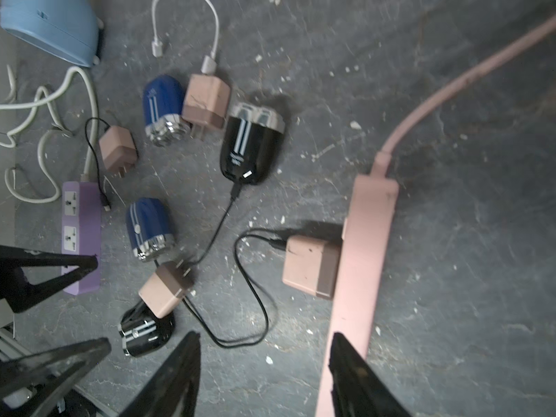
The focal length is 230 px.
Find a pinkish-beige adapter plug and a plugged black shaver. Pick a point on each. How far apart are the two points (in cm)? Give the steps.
Pinkish-beige adapter plug: at (115, 142), depth: about 30.8 cm
Plugged black shaver: at (255, 126), depth: about 21.0 cm
Difference across the image: about 18.9 cm
Depth difference = 30.8 - 21.0 = 9.8 cm
Straight-line distance = sqrt(difference across the image^2 + depth difference^2) = sqrt(18.9^2 + 9.8^2) = 21.3 cm
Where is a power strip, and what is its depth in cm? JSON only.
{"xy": [81, 202], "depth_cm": 34.2}
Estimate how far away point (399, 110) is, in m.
0.19
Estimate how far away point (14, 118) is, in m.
0.51
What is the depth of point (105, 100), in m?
0.36
